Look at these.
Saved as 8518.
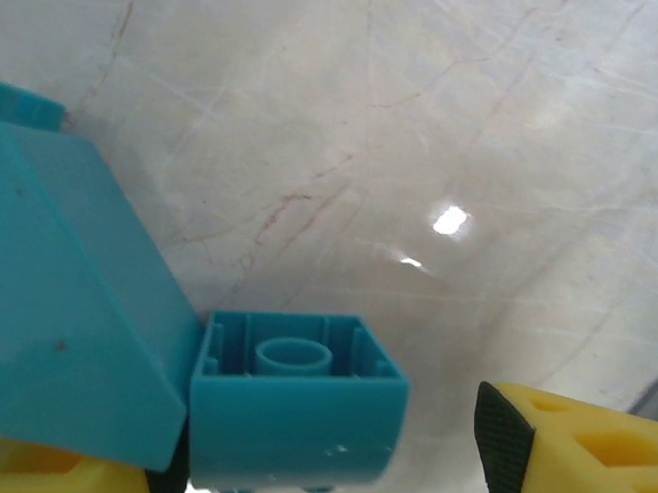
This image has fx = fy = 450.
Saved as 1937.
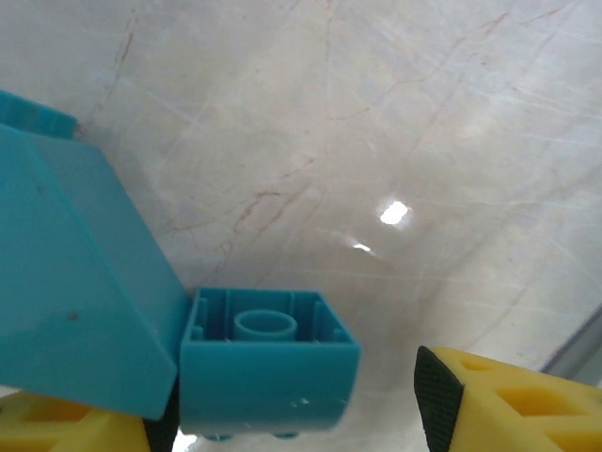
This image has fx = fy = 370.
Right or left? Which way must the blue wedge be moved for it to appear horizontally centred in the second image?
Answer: Right.
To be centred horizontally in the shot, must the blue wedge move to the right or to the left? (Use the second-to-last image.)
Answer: Right.
